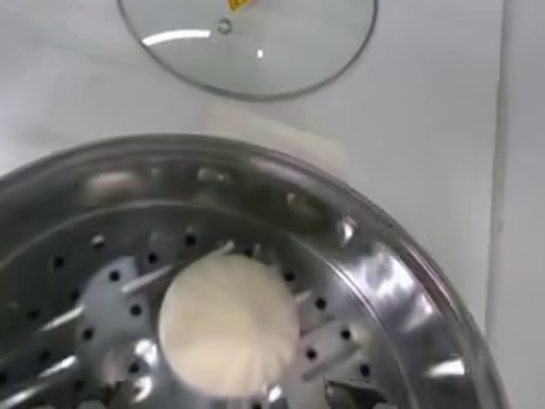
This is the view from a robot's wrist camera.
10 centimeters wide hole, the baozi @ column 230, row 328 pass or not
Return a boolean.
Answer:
True
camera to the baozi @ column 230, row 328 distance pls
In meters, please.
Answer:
Around 0.250 meters
